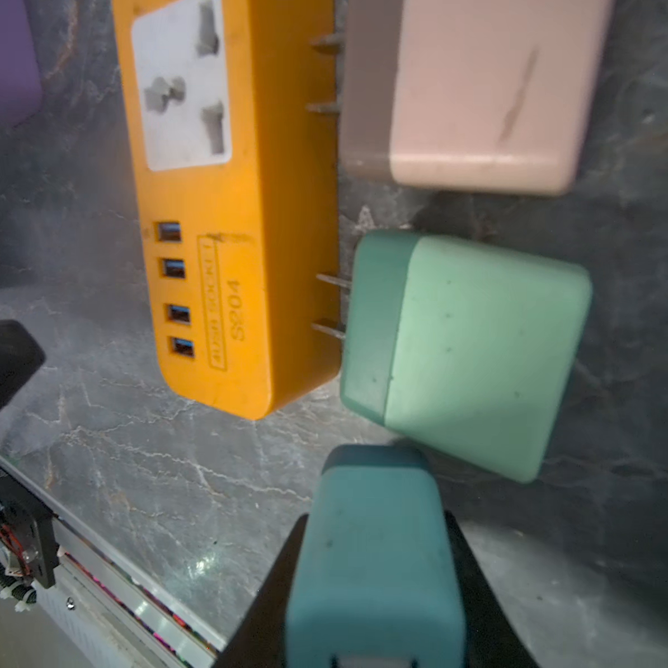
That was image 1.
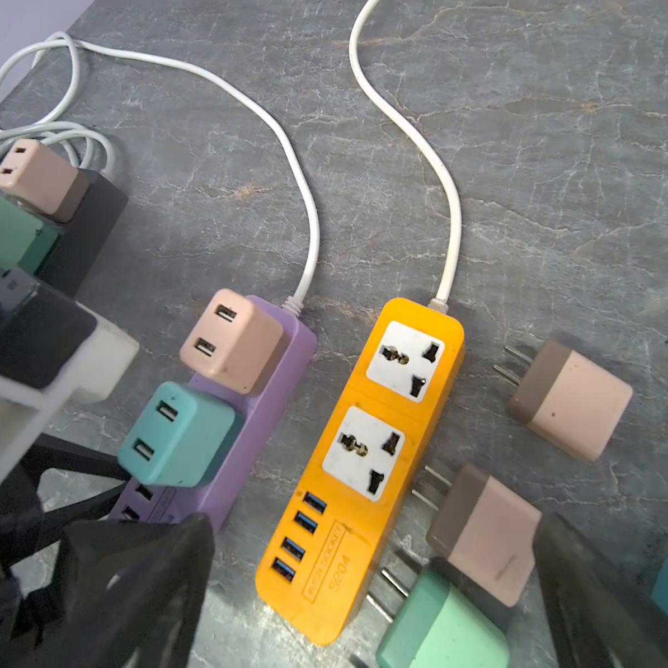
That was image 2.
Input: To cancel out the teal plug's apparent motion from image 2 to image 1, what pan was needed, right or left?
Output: right
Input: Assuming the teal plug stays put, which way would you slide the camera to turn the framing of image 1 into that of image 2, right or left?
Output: right
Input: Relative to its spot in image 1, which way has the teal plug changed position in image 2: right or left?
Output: left
